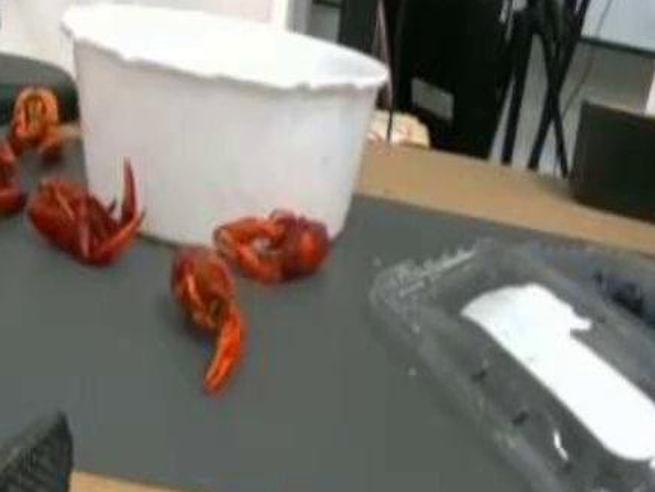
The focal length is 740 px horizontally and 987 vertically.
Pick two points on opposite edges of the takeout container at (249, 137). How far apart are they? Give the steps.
True size ≈ 18.0 cm
Opposite edges: (81, 109), (359, 156)
Size in the image = sqrt((359 - 81)^2 + (156 - 109)^2) = 282 px
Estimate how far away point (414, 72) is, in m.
2.572
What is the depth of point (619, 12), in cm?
239.6
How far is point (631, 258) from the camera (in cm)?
50.1
